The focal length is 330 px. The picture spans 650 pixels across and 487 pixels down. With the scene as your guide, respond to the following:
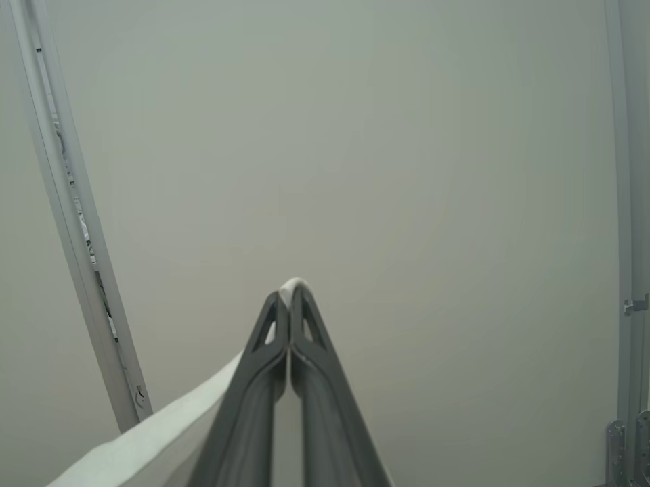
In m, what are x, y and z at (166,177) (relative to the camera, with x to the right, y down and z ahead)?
(-0.280, -0.117, 0.573)

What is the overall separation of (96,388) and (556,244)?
909 mm

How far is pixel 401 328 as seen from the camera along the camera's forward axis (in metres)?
0.641

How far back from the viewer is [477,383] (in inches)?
26.25

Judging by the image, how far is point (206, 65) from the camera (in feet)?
1.838

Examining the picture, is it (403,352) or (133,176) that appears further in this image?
(403,352)

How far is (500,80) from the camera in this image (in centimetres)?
61.8

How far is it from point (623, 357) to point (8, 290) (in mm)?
1199

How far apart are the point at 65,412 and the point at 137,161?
1.653 ft

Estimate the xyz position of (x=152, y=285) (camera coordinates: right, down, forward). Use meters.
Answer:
(-0.318, 0.077, 0.584)

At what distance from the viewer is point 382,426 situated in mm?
651

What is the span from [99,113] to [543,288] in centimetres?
86.1

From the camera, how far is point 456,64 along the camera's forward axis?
0.606m

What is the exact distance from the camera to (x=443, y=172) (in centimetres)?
62.6

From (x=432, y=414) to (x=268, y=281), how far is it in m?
0.419

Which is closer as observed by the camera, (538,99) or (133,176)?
(133,176)

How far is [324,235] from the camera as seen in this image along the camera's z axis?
612 mm

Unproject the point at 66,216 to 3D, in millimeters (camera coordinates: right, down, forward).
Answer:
(-463, -50, 553)

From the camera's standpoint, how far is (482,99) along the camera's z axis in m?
0.620

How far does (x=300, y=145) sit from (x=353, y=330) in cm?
35.0
